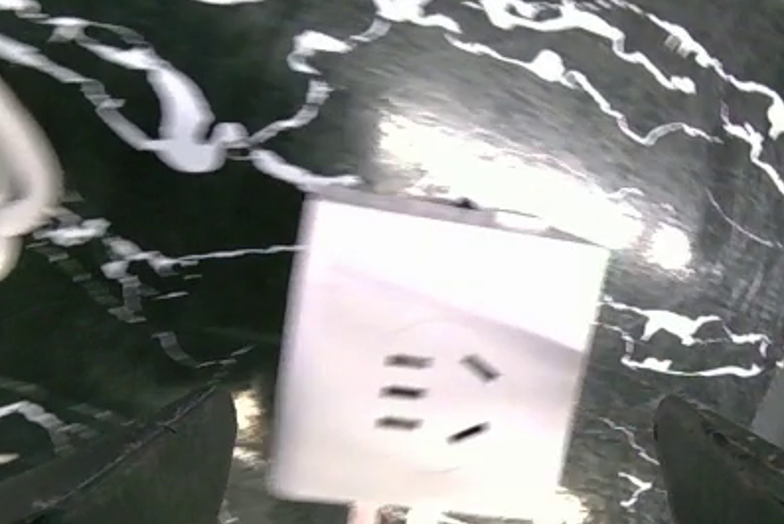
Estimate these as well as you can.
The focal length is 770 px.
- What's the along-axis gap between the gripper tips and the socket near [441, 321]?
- Roughly 1.4 cm.
